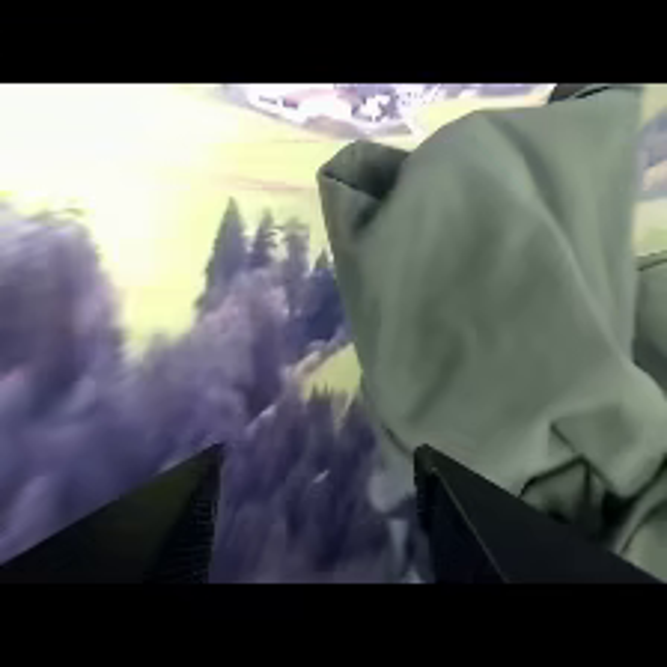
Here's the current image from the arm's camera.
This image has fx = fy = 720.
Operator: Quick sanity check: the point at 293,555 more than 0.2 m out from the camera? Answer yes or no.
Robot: Yes.
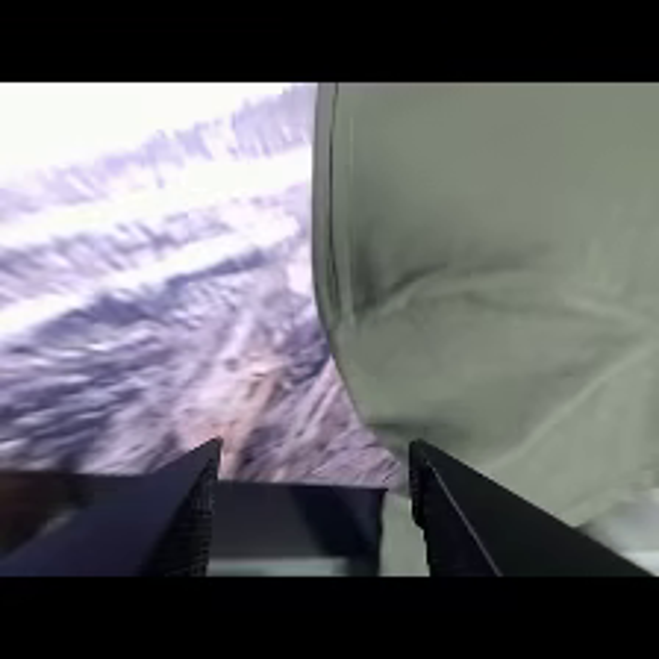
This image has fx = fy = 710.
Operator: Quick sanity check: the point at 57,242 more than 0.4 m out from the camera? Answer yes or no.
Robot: No.
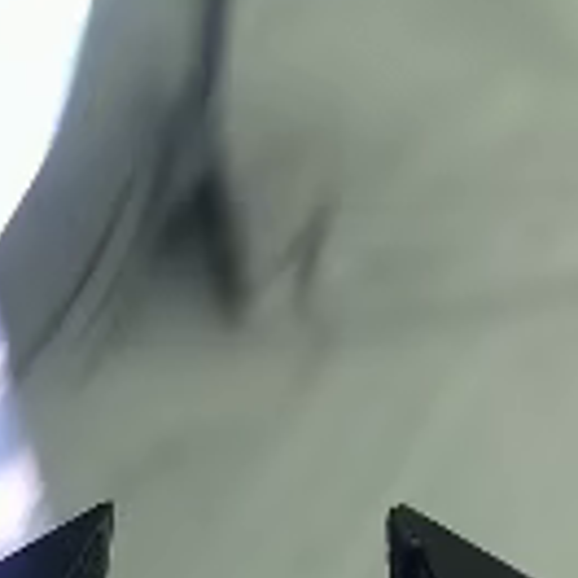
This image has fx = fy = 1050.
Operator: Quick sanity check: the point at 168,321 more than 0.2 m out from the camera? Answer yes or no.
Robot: Yes.
